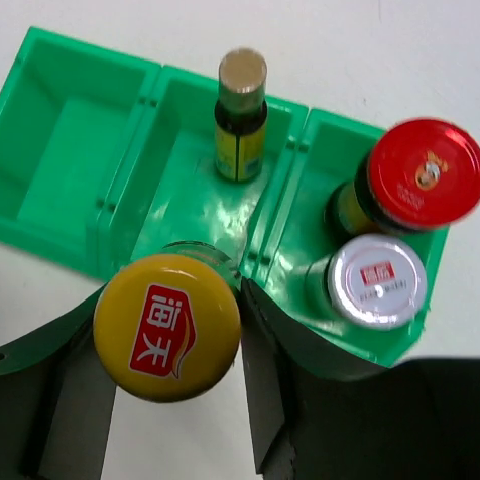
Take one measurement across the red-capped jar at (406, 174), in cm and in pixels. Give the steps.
Physical size ≈ 6.5 cm
Edges: (404, 122), (410, 231)
Apparent size = √((410 − 404)² + (231 − 122)²) = 109 px
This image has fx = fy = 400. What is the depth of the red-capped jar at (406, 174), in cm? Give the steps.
Depth = focal length × physical size ÷ apparent size = 400 × 6.5 ÷ 109 = 23.9 cm
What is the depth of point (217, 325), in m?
0.084
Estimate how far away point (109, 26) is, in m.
0.410
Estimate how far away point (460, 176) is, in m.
0.223
